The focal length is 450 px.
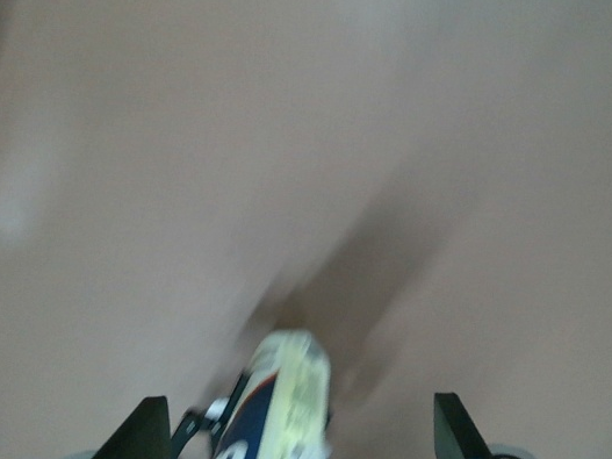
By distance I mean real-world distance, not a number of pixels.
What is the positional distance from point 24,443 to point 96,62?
433 millimetres

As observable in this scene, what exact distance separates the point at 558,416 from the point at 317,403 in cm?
29.2

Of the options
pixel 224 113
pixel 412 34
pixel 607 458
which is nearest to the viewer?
pixel 412 34

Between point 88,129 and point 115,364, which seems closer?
point 88,129

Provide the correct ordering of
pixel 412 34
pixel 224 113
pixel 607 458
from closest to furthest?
1. pixel 412 34
2. pixel 224 113
3. pixel 607 458

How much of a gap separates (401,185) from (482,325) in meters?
0.162

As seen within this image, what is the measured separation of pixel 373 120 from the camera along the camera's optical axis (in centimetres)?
38.6

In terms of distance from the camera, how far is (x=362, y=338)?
0.443m

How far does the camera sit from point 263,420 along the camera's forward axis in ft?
0.926

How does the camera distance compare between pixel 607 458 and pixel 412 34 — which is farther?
pixel 607 458

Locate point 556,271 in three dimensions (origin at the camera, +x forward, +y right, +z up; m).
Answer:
(0.404, 0.234, -0.039)

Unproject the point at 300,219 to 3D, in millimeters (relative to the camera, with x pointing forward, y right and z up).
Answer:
(417, -5, 10)

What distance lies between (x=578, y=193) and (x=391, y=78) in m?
0.194

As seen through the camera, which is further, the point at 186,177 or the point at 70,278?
the point at 70,278

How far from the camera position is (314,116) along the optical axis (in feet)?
1.281

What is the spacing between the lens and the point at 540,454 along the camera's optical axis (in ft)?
1.508

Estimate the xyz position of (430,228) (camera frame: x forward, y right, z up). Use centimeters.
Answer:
(40.6, 11.4, 0.1)

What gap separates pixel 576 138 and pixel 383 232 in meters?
0.184

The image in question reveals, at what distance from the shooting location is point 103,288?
0.458m

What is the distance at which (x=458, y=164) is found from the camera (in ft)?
1.272

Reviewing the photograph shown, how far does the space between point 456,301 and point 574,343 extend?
0.126m

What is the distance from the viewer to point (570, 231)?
0.393 metres

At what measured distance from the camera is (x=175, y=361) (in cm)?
47.3
